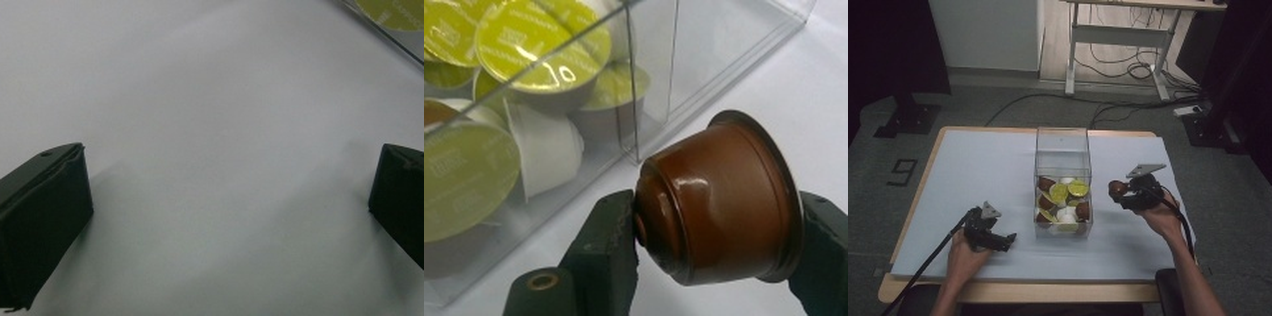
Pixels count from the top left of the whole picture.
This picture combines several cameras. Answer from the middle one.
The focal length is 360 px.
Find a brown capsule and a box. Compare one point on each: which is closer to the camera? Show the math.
Brown capsule: at (718, 201), depth ≈ 8.4 cm
Box: at (655, 81), depth ≈ 18.8 cm
Depths: 8.4 < 18.8
Answer: brown capsule
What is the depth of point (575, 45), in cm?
12.4
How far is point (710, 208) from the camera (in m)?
0.083
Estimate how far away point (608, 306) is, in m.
0.072
